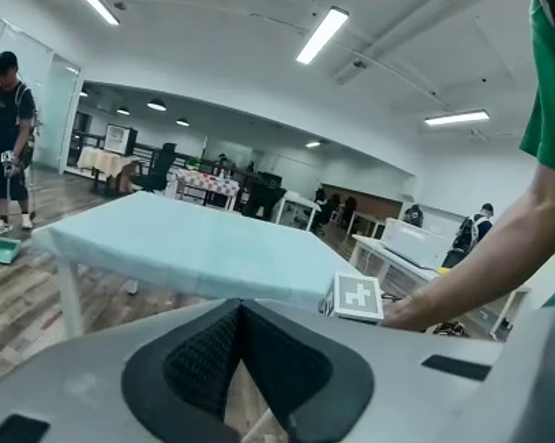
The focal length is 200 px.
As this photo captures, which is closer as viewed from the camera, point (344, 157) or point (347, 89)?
point (347, 89)

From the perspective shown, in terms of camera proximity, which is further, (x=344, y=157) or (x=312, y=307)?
(x=344, y=157)

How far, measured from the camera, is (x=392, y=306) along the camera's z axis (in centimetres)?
28.4

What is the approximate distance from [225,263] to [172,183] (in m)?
2.54

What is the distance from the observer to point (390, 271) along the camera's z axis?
3.58 m

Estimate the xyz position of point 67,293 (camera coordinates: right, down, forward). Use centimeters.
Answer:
(-67.9, 26.8, 46.0)

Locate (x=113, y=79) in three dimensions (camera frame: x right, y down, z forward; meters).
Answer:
(-3.046, -2.732, 2.626)

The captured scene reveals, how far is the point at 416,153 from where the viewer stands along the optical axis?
4.69 m

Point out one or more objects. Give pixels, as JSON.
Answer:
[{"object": "green pan", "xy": [6, 250]}]

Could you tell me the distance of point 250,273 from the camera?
2.062ft

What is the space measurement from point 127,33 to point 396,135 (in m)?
6.22

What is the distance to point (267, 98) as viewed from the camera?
11.628 ft

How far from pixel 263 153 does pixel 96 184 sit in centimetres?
373.5

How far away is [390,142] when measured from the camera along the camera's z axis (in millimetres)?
4434

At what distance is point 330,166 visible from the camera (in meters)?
5.28

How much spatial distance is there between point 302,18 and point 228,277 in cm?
370.4

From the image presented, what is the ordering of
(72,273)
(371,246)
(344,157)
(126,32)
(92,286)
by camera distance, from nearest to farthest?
(72,273) → (92,286) → (371,246) → (126,32) → (344,157)

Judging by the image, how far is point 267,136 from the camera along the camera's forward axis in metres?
4.80
